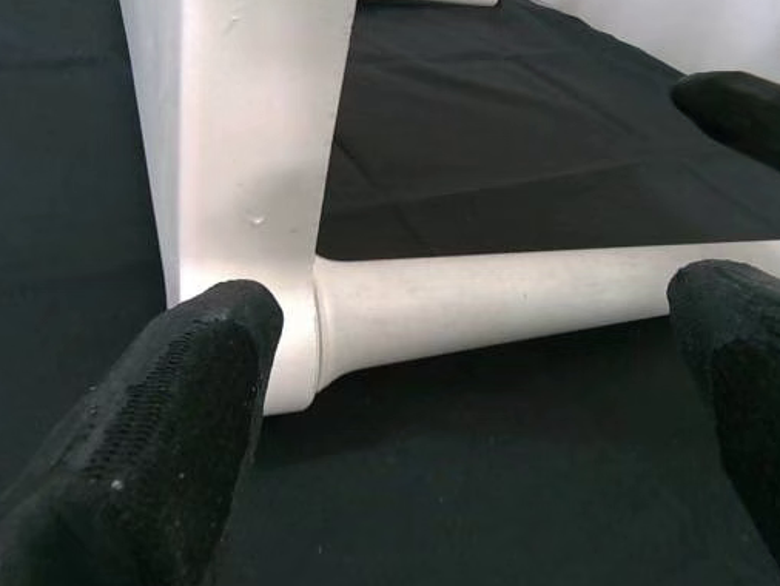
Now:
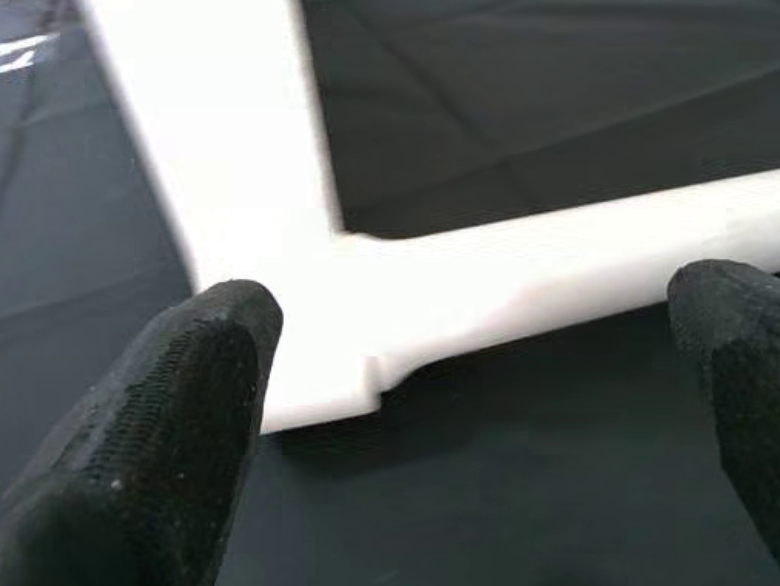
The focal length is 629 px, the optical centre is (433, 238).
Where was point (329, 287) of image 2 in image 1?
[298, 296]
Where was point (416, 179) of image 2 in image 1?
hidden
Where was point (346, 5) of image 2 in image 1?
hidden
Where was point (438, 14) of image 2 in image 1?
hidden
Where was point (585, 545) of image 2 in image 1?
[481, 525]
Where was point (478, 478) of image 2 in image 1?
[393, 472]
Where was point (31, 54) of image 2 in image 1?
out of view
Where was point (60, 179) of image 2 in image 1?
out of view
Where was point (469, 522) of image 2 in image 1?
[387, 507]
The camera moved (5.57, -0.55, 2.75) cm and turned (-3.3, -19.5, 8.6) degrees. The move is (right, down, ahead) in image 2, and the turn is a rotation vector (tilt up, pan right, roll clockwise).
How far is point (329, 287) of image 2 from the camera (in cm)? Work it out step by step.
In image 1: (298, 296)
Lens distortion: small
With the camera's turn undone = (298, 296) rotated by (3.3, 19.5, -8.6) degrees = (521, 262)
Shift in x = 521 - 329 = 192 px
Pixels from centre = 521 - 433 = 88 px
Depth = (focal length × move right - pixels from centre × move ahead) / shift = (629 × 5.57 - 88 × 2.75) / 192 = (3503.53 - 242) / 192 = 3261.53 / 192 = 17.0 cm
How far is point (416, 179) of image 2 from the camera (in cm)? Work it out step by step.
In image 1: hidden, so can't triangulate
Estimated depth ≈ 28.4 cm
